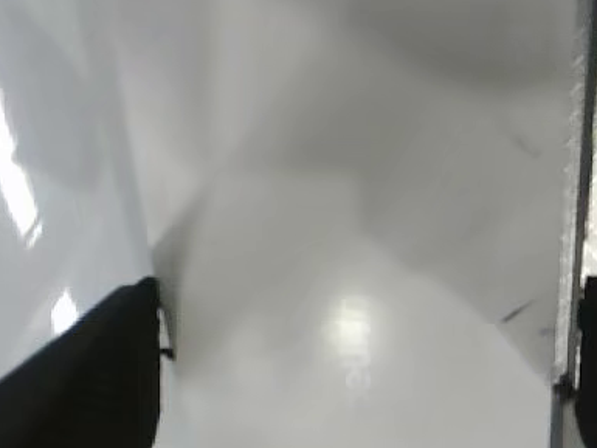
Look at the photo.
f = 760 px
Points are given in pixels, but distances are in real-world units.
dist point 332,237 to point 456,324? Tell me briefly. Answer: roughly 2.4 centimeters
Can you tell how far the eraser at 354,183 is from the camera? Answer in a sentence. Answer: I'd say 10.8 centimeters.
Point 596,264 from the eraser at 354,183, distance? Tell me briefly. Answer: About 7.2 centimeters apart.
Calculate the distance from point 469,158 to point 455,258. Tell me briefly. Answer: About 1.6 centimeters, straight-line.
